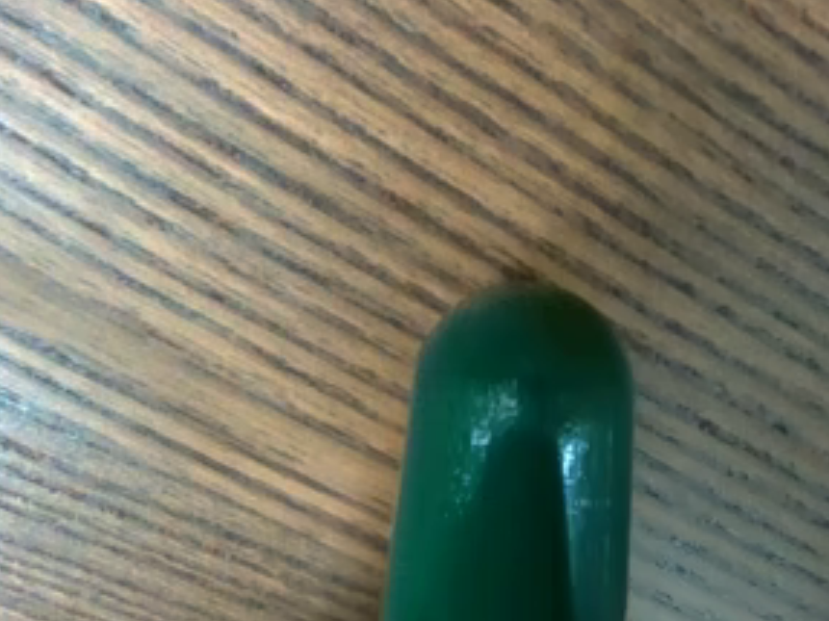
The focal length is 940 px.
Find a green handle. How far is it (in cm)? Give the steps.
Position in the image: (512, 521)
Edges: (390, 582), (626, 593)
Apparent span = √((626 - 390)² + (593 - 582)²) = 236 px
Physical span ≈ 1.9 cm
Depth = focal length × physical span / apparent span = 940 × 1.9 / 236 = 7.6 cm
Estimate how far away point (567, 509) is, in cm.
7.0
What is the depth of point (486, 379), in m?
0.067
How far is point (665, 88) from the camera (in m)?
0.071
